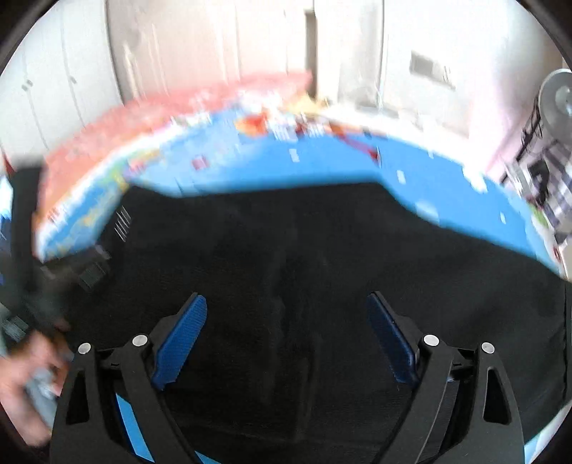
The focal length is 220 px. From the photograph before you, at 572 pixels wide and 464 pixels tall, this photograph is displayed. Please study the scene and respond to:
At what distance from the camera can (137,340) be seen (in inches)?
2.46

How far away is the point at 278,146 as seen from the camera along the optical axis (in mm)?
363

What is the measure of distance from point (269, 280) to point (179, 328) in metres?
0.115

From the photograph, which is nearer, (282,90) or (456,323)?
(456,323)

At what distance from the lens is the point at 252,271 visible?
0.197 meters

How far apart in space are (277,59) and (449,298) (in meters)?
0.928

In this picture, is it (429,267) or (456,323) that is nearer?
(456,323)

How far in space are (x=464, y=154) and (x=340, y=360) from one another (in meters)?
0.640

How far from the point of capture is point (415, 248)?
0.184m

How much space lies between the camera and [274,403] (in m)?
0.124

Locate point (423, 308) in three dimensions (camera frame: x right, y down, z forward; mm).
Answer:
(115, 61, 154)

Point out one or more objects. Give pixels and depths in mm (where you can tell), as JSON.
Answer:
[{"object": "fan", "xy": [558, 96]}, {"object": "pants", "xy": [286, 243], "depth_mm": 212}]

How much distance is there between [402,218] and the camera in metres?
0.201

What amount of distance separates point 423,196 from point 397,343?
0.270 metres

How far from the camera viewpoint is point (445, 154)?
16.85 inches

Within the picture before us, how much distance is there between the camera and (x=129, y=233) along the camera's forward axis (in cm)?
20.7

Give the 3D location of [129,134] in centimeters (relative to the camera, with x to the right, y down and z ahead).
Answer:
(-60.4, -39.4, 61.5)

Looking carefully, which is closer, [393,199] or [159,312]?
[159,312]
